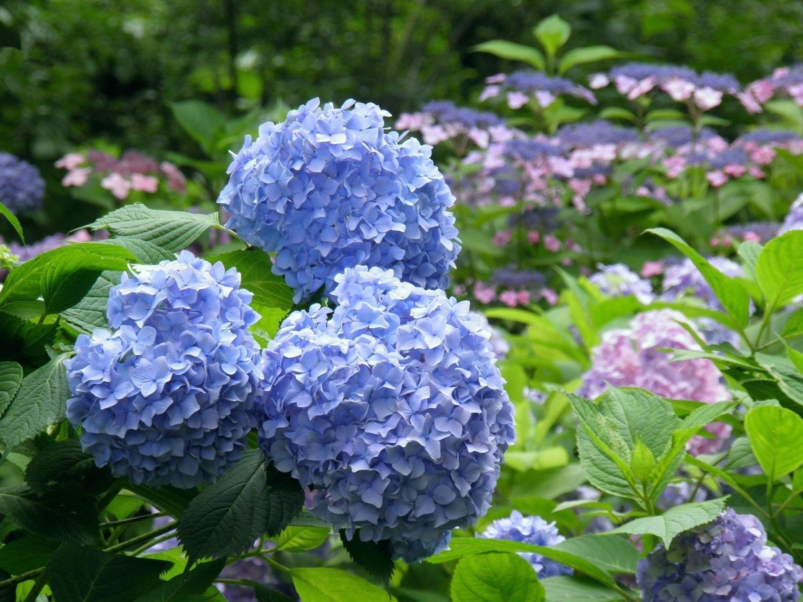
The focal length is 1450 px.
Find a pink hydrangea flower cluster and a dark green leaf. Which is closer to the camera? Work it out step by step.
Pink hydrangea flower cluster: pixel (656, 368), depth ≈ 146.9 cm
Dark green leaf: pixel (157, 225), depth ≈ 97.3 cm
Comparison: 97.3 < 146.9
Closer: dark green leaf
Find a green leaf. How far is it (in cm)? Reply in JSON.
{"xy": [520, 547], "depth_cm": 102.3}
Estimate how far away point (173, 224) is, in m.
0.978
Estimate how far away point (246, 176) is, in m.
0.964
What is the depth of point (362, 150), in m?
0.947
